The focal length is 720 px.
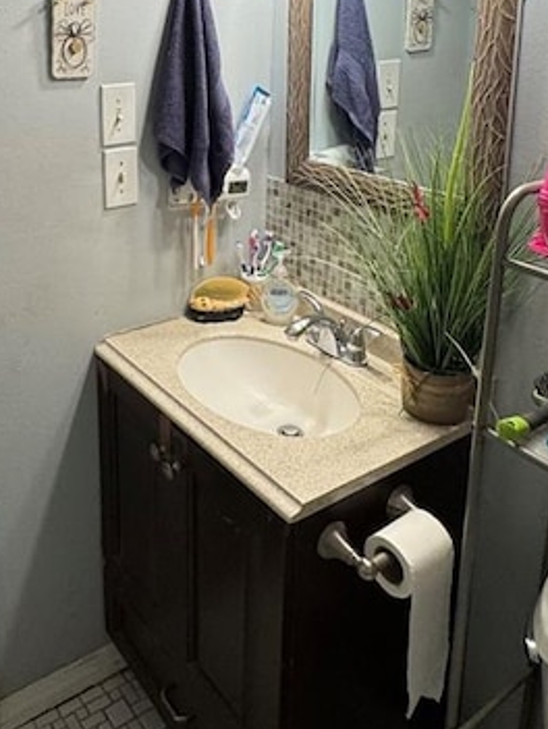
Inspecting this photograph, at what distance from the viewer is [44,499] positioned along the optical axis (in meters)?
1.70

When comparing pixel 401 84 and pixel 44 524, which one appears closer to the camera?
pixel 401 84

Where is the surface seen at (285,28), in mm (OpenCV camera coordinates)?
(34, -788, 1574)

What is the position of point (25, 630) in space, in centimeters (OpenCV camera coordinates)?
(-59, 58, 181)

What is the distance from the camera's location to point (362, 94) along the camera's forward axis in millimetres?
1490

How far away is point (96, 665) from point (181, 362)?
86cm

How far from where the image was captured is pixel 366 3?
4.59ft

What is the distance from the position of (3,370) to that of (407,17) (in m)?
1.10

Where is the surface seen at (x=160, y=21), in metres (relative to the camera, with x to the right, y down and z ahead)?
(-0.24, -0.73, 1.39)

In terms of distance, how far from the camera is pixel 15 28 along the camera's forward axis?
1204 millimetres

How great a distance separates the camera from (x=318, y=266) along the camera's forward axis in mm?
1730

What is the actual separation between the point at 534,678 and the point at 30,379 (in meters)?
1.08

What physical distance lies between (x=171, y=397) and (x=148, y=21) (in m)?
0.77

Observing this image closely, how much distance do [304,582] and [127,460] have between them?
52 cm

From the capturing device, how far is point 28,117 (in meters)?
1.30

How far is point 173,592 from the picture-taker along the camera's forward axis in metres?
1.64

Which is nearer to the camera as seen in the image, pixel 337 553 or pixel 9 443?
pixel 337 553

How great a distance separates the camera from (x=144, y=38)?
4.55 ft

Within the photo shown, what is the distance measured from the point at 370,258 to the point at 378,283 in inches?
4.6

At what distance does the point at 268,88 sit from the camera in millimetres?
1649
